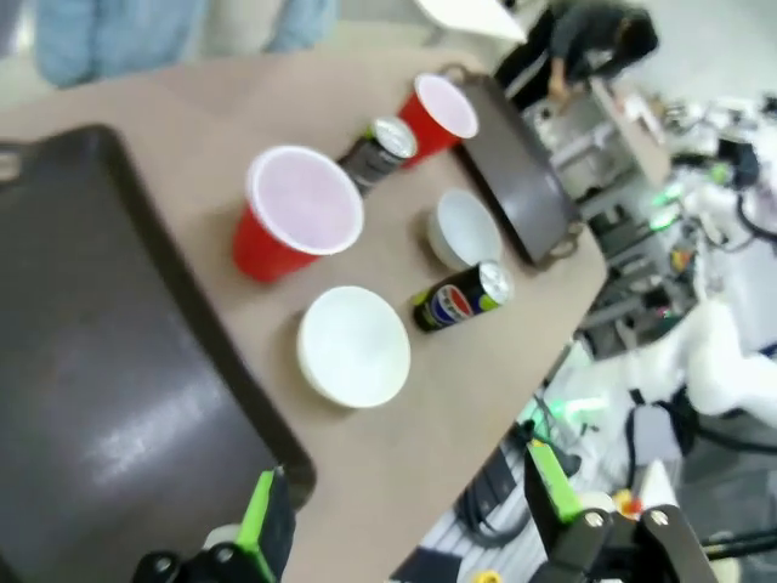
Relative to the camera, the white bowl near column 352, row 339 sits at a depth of 40.4 cm.
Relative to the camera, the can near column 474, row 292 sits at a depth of 43.0 cm.
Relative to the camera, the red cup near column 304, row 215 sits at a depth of 40.0 cm.
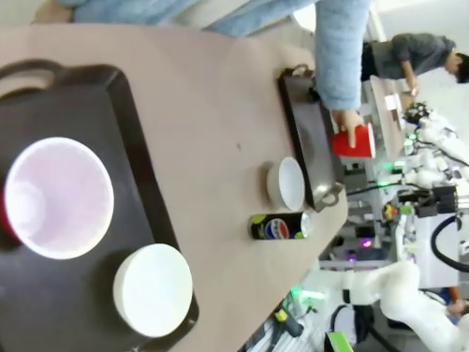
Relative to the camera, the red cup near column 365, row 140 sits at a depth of 84.2 cm.
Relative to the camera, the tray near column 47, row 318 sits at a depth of 33.2 cm.
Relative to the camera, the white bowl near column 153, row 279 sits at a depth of 39.5 cm.
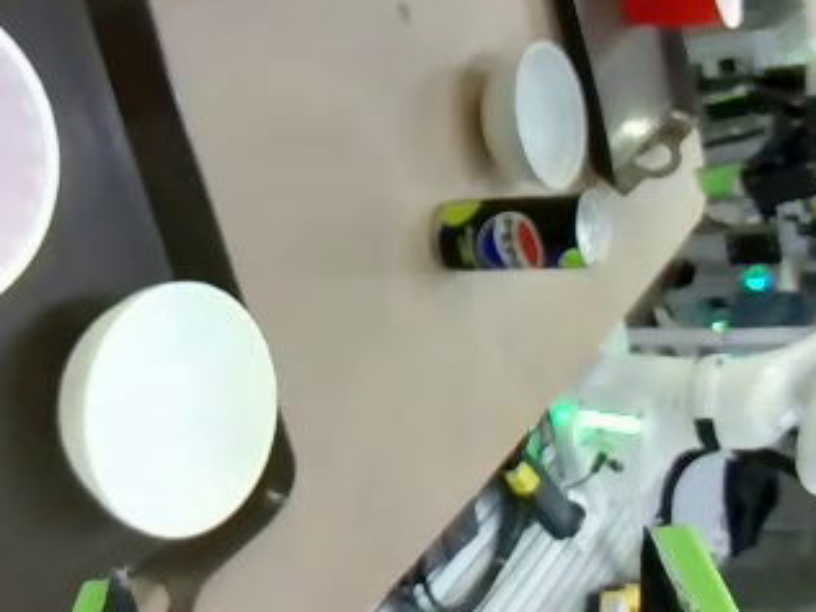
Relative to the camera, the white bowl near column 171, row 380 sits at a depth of 39.5 cm.
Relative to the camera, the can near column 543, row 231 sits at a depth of 59.5 cm.
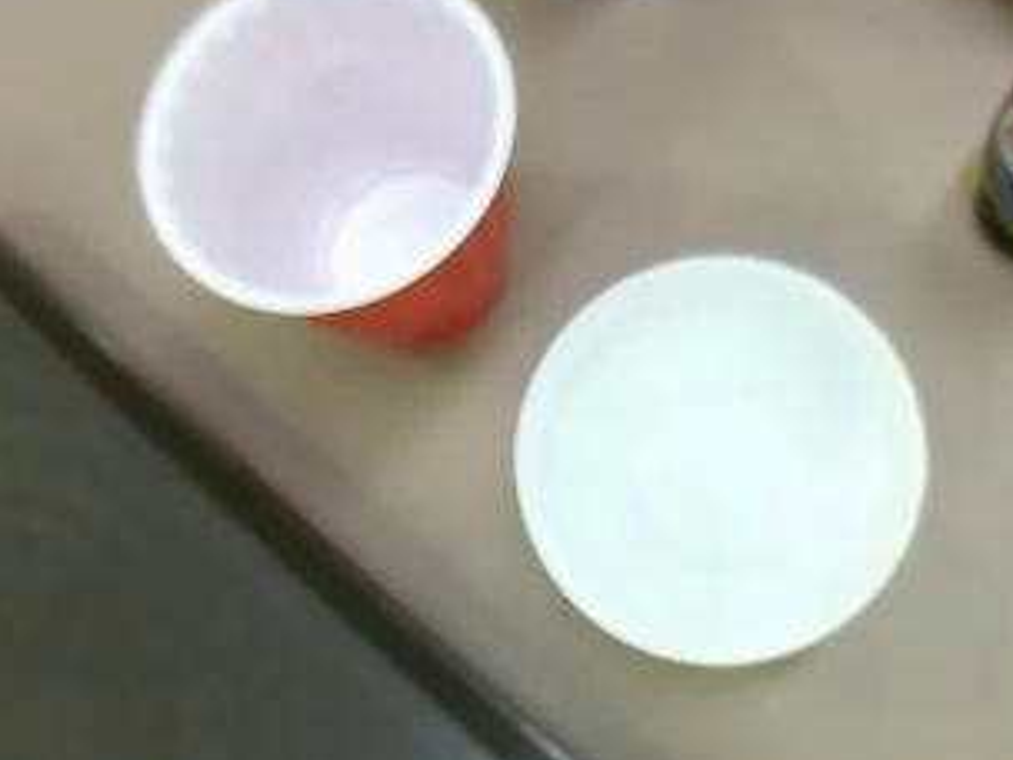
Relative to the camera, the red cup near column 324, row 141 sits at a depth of 36.0 cm.
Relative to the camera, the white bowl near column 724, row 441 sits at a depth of 33.7 cm.
